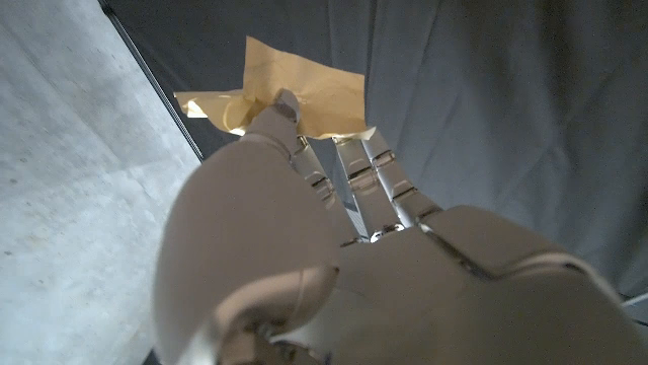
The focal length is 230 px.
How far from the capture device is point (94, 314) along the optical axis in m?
0.872

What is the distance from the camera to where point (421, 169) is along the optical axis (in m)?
0.630

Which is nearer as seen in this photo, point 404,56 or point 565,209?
point 404,56

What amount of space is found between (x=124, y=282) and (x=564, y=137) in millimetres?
1484

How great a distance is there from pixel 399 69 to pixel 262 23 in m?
0.319

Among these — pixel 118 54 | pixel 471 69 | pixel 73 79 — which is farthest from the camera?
pixel 118 54

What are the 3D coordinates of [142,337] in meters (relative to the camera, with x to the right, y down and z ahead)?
(-0.866, 0.669, 1.104)

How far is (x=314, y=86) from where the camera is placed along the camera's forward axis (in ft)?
0.452

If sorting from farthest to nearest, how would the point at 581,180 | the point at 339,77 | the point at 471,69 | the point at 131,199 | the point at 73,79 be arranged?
the point at 131,199 > the point at 73,79 > the point at 581,180 > the point at 471,69 > the point at 339,77

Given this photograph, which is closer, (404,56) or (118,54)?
(404,56)

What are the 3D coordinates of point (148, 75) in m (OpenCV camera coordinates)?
(-0.597, -0.363, 0.788)

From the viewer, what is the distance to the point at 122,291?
0.957m

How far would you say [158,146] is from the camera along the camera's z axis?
3.194ft

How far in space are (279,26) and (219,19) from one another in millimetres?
166

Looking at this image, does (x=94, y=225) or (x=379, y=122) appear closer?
(x=379, y=122)

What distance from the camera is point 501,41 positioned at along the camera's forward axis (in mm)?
387

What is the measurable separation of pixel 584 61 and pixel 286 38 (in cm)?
54.2

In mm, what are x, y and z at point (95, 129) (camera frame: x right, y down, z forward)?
(-745, -181, 751)

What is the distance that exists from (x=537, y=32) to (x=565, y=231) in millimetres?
504

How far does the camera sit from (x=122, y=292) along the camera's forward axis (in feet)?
3.141

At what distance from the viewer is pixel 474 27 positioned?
0.389m

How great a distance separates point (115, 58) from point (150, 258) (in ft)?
2.524

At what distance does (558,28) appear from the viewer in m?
0.354
